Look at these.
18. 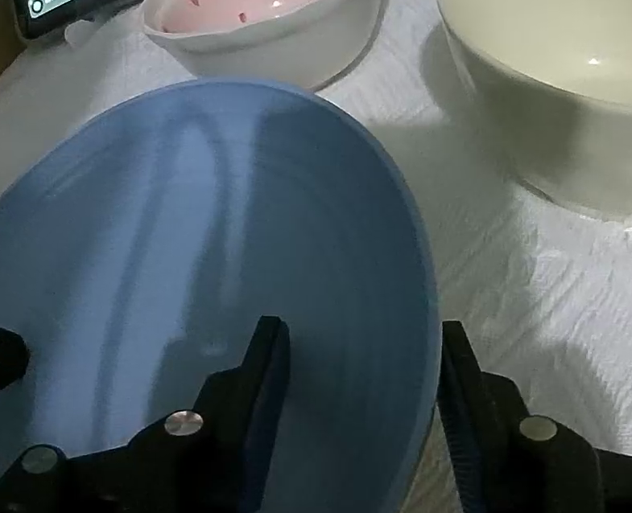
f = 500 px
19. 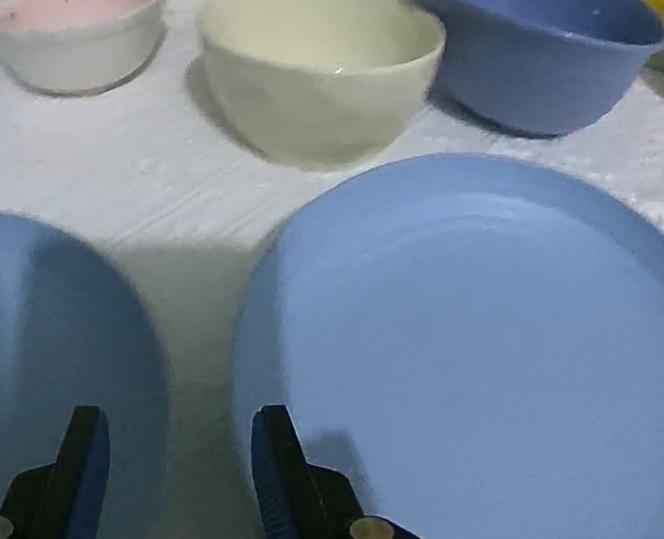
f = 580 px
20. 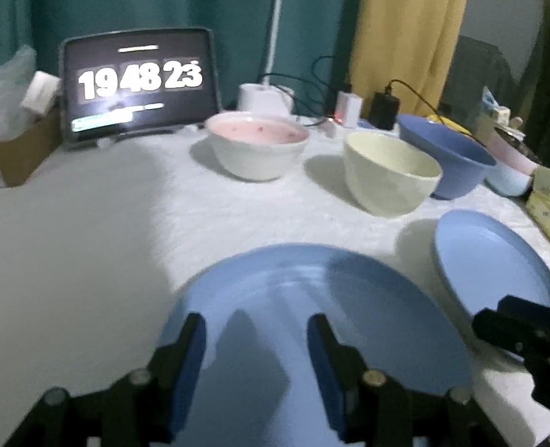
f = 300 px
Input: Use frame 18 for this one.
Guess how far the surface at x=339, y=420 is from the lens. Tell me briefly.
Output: Its depth is about 0.114 meters.
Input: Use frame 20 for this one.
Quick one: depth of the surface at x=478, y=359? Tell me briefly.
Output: The depth is 0.178 meters.
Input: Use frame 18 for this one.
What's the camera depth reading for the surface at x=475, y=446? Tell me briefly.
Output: Roughly 0.076 meters.
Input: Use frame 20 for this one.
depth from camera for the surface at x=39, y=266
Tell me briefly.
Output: 0.188 meters.
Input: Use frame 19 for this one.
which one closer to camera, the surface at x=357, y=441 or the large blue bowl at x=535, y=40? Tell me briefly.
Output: The surface at x=357, y=441, it seems.
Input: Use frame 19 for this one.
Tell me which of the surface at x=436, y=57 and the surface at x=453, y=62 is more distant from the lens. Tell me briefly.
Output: The surface at x=453, y=62 is the farther one.
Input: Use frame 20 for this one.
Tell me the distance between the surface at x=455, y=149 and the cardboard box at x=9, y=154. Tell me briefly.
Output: 0.644 meters or so.
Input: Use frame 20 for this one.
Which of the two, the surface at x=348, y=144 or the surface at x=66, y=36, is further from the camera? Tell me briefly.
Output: The surface at x=66, y=36 is the farther one.
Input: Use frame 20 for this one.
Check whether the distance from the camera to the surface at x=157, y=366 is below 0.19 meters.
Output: yes
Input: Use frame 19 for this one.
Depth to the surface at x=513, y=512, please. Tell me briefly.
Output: 0.167 meters or so.
